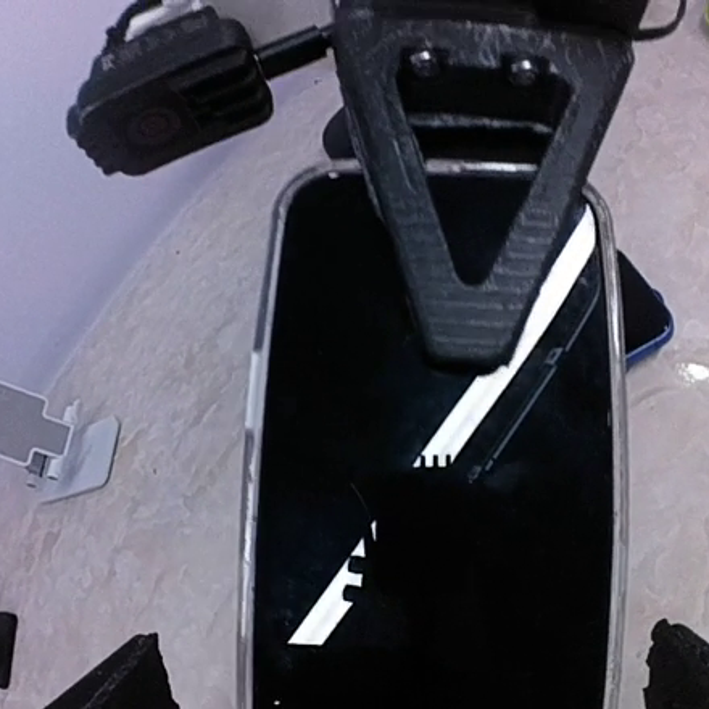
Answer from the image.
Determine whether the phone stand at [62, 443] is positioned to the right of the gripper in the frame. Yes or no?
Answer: no
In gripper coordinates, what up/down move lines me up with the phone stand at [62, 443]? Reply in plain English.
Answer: The TCP, moving up or down in the tool frame to center on the phone stand at [62, 443], needs to go 5.3 in down.
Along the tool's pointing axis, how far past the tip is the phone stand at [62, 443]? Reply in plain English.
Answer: The fingertips would draw level with the phone stand at [62, 443] after a forward move of 11.4 in.
